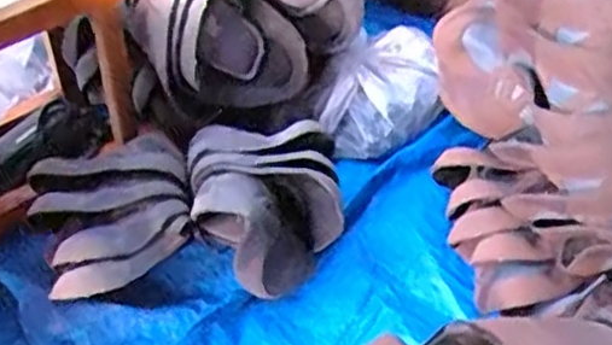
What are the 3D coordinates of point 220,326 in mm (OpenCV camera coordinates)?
(-101, 181, 933)

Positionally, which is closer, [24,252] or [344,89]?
[24,252]

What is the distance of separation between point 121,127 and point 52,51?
0.691 feet

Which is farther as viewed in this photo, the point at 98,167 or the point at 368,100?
the point at 368,100

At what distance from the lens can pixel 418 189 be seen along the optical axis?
3.503 feet

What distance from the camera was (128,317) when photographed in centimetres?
91.8

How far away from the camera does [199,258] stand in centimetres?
96.4

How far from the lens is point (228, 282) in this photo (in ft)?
3.169

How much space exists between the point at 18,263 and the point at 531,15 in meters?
0.663

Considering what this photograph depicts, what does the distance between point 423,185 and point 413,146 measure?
0.068 meters

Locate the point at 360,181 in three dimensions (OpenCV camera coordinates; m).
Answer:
(0.075, 0.012, 1.118)

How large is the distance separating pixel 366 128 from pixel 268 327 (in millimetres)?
337

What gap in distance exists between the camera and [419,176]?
3.554 ft

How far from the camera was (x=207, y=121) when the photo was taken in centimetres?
103.5

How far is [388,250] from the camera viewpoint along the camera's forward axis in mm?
1005

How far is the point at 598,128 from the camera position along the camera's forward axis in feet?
2.517

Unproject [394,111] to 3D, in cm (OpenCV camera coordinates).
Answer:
(12.4, -8.7, 113.9)

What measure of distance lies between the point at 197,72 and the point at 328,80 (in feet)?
0.749

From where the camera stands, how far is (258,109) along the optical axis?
1097mm

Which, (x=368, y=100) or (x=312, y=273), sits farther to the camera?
(x=368, y=100)

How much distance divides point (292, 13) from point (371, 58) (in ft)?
0.477
